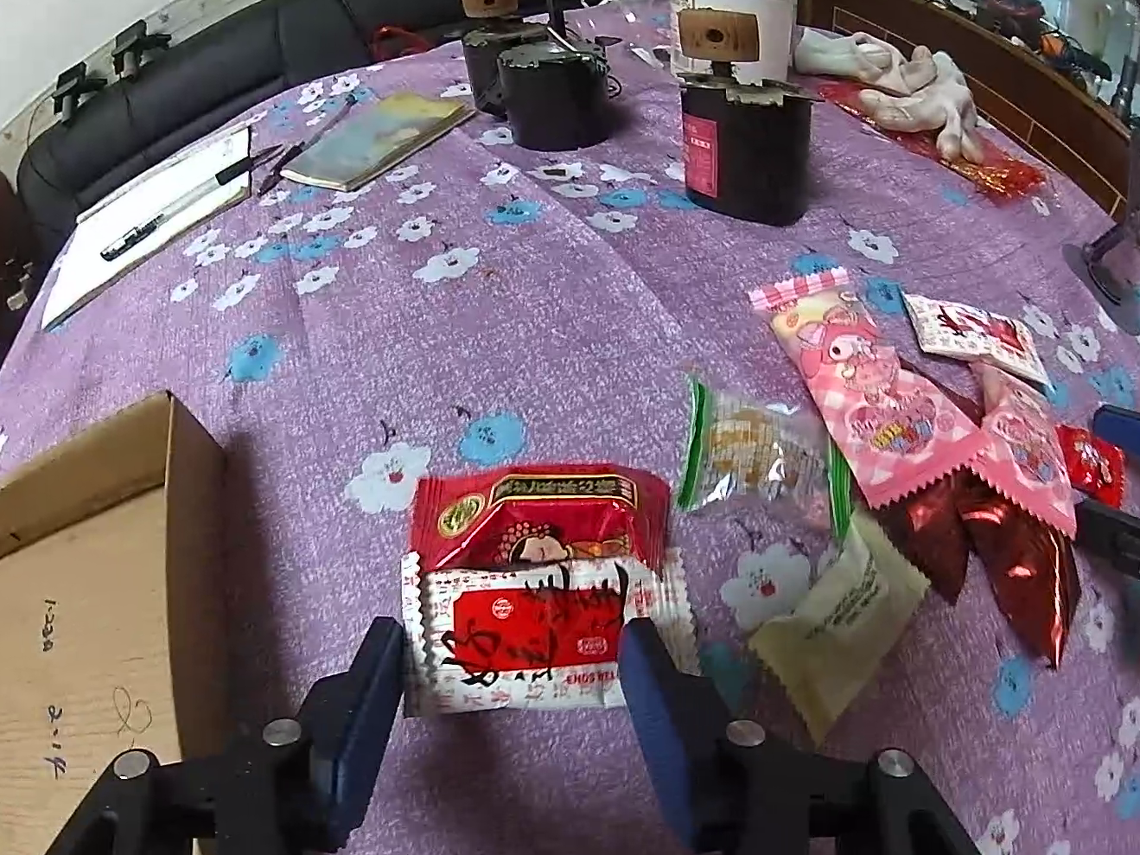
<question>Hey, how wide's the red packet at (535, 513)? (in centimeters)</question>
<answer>2.5 cm</answer>
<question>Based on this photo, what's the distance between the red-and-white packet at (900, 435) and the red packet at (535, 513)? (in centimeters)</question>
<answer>10.0 cm</answer>
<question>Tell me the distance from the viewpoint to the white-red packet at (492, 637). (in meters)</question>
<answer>0.122 m</answer>
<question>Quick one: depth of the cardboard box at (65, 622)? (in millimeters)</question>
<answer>147 mm</answer>
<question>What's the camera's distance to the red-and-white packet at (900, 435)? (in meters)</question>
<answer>0.112 m</answer>
